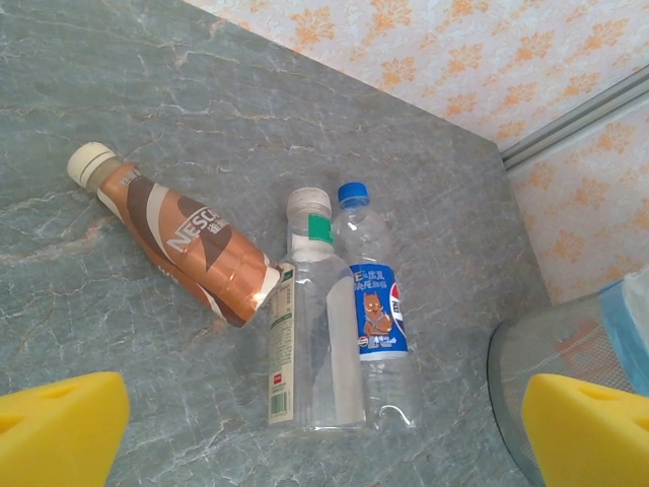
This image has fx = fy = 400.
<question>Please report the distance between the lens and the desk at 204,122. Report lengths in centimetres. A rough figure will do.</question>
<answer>37 cm</answer>
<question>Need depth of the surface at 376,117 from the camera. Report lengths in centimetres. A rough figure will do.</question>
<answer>55 cm</answer>
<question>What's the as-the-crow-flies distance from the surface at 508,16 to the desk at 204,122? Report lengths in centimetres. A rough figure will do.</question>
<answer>41 cm</answer>
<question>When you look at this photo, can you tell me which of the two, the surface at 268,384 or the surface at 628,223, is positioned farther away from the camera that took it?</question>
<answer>the surface at 628,223</answer>
